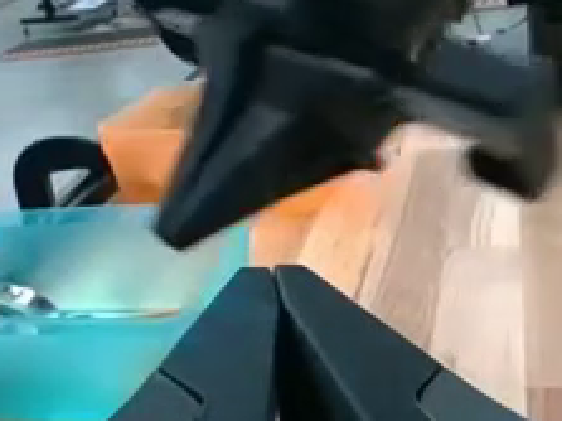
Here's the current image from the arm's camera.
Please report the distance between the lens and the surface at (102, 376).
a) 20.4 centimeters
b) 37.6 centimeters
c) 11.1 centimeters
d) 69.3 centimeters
b
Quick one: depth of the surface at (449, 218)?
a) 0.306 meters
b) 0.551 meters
b
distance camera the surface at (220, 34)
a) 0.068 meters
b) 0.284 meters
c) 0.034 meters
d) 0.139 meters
b
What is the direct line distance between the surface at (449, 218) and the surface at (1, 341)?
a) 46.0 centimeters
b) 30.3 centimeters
b
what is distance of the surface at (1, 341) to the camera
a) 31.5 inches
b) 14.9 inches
b
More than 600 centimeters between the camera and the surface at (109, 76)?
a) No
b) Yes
a
